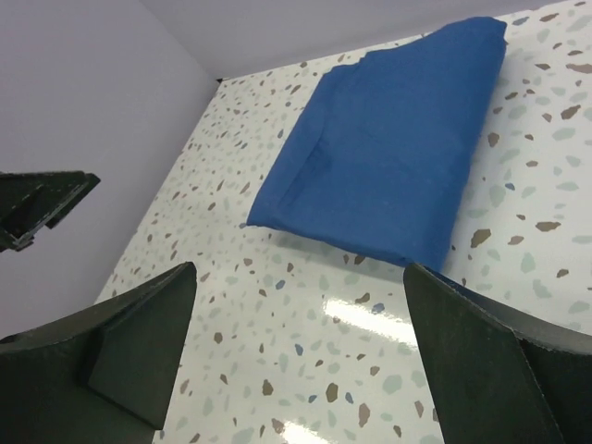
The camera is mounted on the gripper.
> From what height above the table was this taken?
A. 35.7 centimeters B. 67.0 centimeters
A
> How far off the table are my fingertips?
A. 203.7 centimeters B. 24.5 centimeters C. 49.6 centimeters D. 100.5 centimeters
B
